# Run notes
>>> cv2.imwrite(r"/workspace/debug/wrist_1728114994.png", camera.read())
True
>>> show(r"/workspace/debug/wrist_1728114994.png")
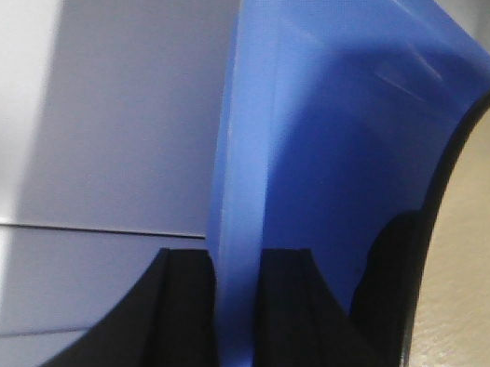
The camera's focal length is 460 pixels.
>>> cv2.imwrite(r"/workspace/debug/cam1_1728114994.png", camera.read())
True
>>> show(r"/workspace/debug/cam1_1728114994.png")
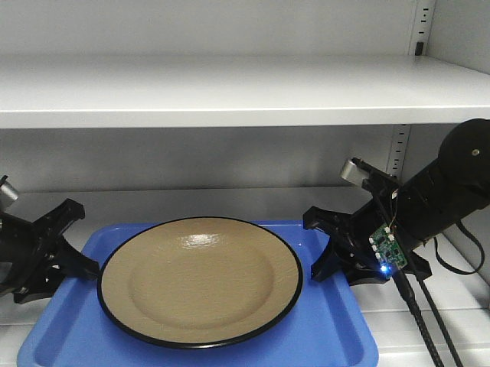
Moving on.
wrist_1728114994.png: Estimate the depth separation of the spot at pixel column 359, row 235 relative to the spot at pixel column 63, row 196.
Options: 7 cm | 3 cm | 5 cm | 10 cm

5 cm

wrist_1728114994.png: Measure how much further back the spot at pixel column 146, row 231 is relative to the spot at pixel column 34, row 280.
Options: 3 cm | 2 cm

3 cm

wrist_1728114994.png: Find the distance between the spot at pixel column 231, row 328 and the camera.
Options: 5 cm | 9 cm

9 cm

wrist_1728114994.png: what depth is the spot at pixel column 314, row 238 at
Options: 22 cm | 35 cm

22 cm

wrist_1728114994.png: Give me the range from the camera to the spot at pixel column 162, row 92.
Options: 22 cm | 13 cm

22 cm

